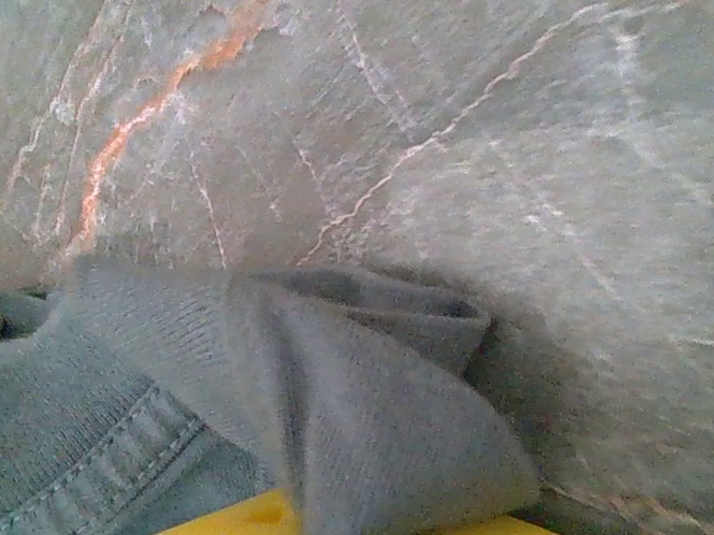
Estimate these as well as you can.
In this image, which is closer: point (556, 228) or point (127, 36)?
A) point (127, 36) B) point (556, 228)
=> B) point (556, 228)
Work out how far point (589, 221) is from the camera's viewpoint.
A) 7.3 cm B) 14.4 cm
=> A) 7.3 cm
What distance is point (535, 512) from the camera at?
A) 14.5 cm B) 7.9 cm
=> B) 7.9 cm
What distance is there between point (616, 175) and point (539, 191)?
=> 1.0 cm
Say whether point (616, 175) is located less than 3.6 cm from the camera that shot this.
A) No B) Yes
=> A) No
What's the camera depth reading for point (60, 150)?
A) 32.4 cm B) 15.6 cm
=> B) 15.6 cm
